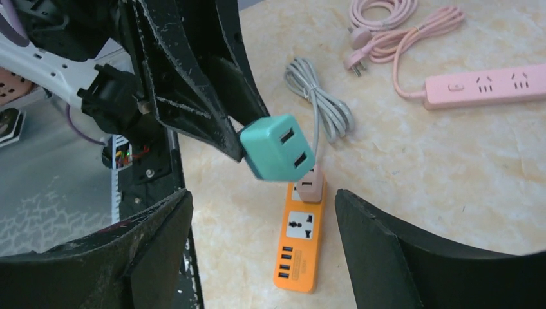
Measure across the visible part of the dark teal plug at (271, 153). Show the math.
Real span ≈ 4.3 cm
Edges: (249, 165), (304, 136)
Apparent span = √((304 - 249)² + (165 - 136)²) = 62 px
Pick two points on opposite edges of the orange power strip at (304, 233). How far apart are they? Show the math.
Real span ≈ 5.0 cm
Edges: (281, 231), (320, 236)
Apparent span = √((320 - 281)² + (236 - 231)²) = 39 px
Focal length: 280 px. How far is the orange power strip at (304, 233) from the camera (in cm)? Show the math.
Distance = focal length × real span / apparent span = 280 × 5.0 / 39 = 35.9 cm
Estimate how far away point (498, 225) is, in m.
0.329
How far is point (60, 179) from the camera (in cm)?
53.6
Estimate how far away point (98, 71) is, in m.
0.398
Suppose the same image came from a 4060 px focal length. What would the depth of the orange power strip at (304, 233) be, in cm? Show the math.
Distance = focal length × real span / apparent span = 4060 × 5.0 / 39 = 520.5 cm
